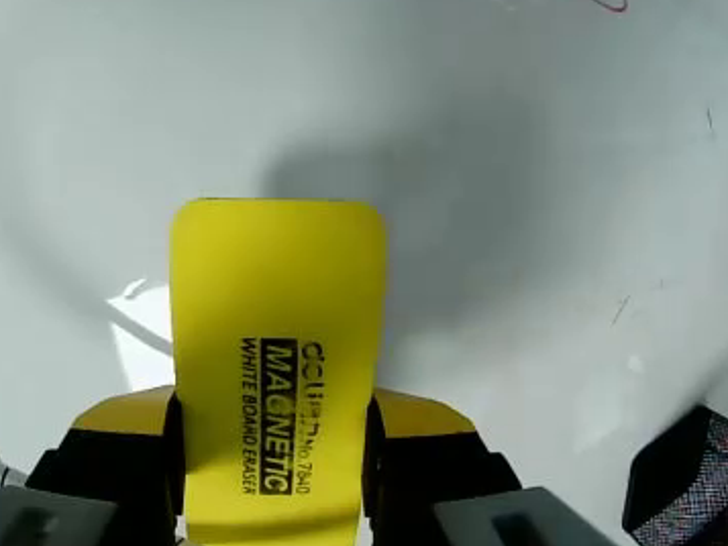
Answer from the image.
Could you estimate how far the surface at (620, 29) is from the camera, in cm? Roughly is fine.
~17 cm
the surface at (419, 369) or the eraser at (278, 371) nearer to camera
the eraser at (278, 371)
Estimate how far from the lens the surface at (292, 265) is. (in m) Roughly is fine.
~0.09 m
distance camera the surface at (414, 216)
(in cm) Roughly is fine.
~16 cm
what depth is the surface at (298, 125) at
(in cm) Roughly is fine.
~15 cm
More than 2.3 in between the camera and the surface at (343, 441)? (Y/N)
Y
